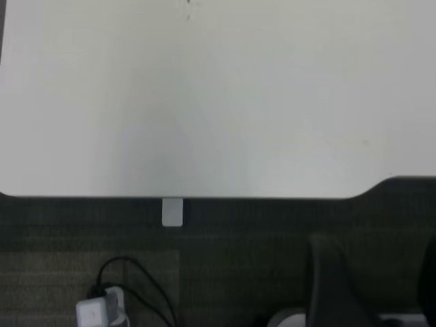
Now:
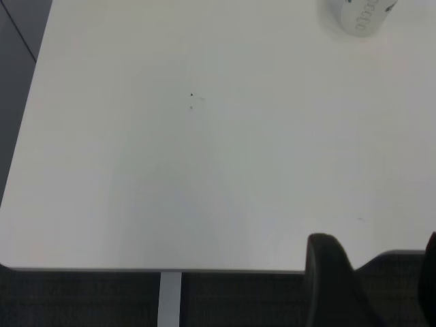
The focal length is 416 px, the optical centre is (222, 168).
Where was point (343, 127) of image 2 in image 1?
[356, 40]
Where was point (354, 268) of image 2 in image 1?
[355, 195]
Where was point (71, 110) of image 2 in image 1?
[53, 19]
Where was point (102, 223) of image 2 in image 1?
[98, 149]
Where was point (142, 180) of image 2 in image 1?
[137, 103]
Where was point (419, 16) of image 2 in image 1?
out of view
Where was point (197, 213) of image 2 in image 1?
[196, 139]
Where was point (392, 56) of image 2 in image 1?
out of view
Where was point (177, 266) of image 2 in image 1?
[177, 192]
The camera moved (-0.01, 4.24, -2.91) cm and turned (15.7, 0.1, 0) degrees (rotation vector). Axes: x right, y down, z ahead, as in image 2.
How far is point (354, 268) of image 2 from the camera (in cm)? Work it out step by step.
Match in image 1: (355, 195)
Lens distortion: small
Without the rotation = (355, 195) rotated by (-15.7, -0.1, 0) degrees = (362, 315)
Disparity in y = 315 - 268 = 47 px
Pixels from centre = 315 - 168 = 147 px
Depth = (focal length * move down - pixels from centre * move ahead) / disparity = (416 * 4.24 - 147 * (-2.91)) / 47 = (1763.84 - (-427.77)) / 47 = 2191.61 / 47 = 46.6 cm
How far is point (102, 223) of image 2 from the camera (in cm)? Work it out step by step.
Match in image 1: (98, 149)
Lens distortion: small
Without the rotation = (98, 149) rotated by (-15.7, -0.1, 0) degrees = (94, 265)
Disparity in y = 265 - 223 = 42 px
Pixels from centre = 265 - 168 = 97 px
Depth = (focal length * move down - pixels from centre * move ahead) / disparity = (416 * 4.24 - 97 * (-2.91)) / 42 = (1763.84 - (-282.27)) / 42 = 2046.11 / 42 = 48.7 cm
